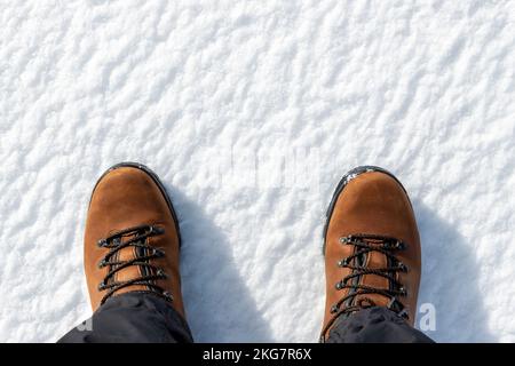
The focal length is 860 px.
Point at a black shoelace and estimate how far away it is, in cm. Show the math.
Location: (362, 270)
Opposite edges: (323, 335), (388, 237)
Apparent size = sqrt((388 - 323)**2 + (335 - 237)**2) = 118 px
Physical size ~ 13.4 cm
Depth = focal length * physical size / apparent size = 860 * 13.4 / 118 = 97.7 cm
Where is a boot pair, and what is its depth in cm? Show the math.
Location: (349, 243)
Opposite edges: (86, 236), (418, 249)
Apparent size = sqrt((418 - 86)**2 + (249 - 236)**2) = 332 px
Physical size ~ 38.2 cm
Depth = focal length * physical size / apparent size = 860 * 38.2 / 332 = 99.0 cm
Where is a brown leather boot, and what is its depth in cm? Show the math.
Location: (371, 248)
Opposite edges: (369, 305), (373, 168)
Apparent size = sqrt((373 - 369)**2 + (305 - 168)**2) = 137 px
Physical size ~ 15.8 cm
Depth = focal length * physical size / apparent size = 860 * 15.8 / 137 = 99.2 cm
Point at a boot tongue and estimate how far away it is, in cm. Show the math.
Location: (373, 278)
Opposite edges: (373, 304), (374, 243)
Apparent size = sqrt((374 - 373)**2 + (304 - 243)**2) = 61 px
Physical size ~ 7.0 cm
Depth = focal length * physical size / apparent size = 860 * 7.0 / 61 = 98.7 cm
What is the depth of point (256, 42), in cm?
101.5
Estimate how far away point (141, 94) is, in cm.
101.5
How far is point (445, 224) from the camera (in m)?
1.007
